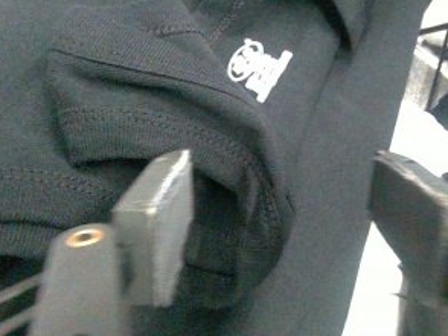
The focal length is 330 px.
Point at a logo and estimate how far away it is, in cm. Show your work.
Position in the image: (261, 64)
Edges: (234, 51), (278, 79)
Apparent size = sqrt((278 - 234)**2 + (79 - 51)**2) = 52 px
True size ~ 2.4 cm
Distance from the camera = focal length * true size / apparent size = 330 * 2.4 / 52 = 15.2 cm
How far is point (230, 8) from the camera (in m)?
0.14
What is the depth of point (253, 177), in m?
0.11
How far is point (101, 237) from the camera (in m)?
0.06
